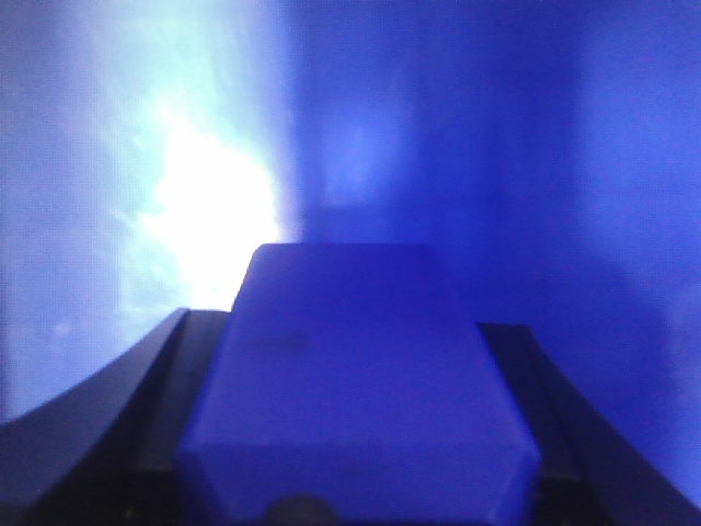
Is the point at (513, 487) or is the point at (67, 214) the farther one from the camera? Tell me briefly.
The point at (67, 214), by depth.
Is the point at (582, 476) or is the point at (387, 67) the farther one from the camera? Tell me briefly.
The point at (387, 67), by depth.
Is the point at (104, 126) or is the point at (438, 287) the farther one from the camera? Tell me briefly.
The point at (104, 126), by depth.
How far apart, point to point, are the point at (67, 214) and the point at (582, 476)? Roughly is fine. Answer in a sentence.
I'd say 171mm.
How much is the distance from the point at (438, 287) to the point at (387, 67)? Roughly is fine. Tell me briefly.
Best guess: 96mm.
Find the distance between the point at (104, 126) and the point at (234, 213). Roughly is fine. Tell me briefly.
Straight line: 51mm.
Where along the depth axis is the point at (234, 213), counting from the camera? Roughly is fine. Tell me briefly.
Approximately 182mm.
